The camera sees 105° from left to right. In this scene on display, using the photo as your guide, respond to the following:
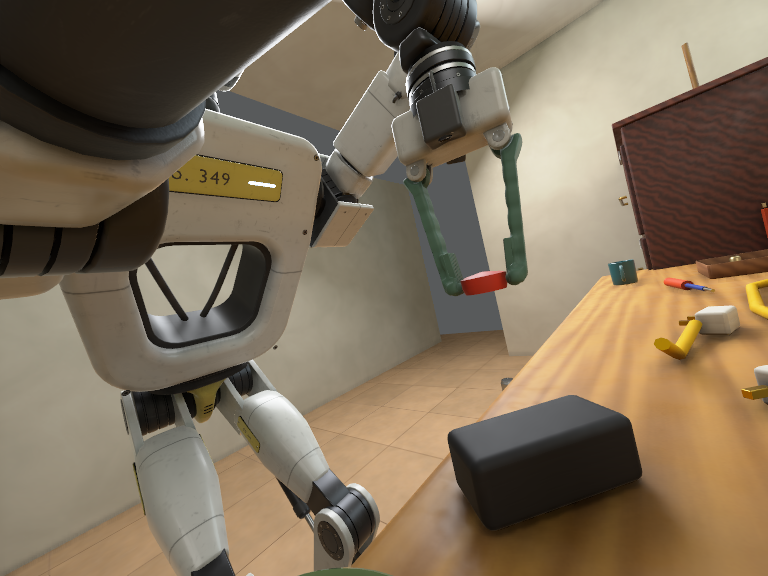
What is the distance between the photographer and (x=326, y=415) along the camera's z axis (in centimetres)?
244.9

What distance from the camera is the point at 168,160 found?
0.337 feet

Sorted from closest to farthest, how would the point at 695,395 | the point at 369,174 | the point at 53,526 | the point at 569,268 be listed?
1. the point at 695,395
2. the point at 369,174
3. the point at 53,526
4. the point at 569,268

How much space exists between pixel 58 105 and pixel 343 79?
9.380 feet

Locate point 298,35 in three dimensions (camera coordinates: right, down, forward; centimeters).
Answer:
(-55.9, -165.2, 192.4)

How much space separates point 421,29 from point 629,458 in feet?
1.219

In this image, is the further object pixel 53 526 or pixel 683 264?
pixel 53 526

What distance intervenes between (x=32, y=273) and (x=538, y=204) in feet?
9.904

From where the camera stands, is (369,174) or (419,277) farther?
(419,277)

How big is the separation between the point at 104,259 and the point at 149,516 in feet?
1.771

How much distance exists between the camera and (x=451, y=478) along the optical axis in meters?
0.266

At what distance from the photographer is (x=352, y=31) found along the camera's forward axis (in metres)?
1.980

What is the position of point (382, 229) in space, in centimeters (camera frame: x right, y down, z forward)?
(-1.9, -75.9, 381.5)

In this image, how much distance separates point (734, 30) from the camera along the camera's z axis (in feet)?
5.942

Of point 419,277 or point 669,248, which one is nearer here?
point 669,248

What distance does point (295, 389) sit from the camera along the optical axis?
2553 millimetres

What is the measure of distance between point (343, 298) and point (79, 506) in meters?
2.226

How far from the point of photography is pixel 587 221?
2.410 m

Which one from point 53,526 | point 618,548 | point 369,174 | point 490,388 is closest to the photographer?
point 618,548

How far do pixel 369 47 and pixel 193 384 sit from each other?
98.03 inches

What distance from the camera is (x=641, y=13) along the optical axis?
2.058 meters

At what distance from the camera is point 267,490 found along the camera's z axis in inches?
61.70

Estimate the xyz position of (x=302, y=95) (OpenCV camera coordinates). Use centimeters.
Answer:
(-68.4, -161.6, 246.9)
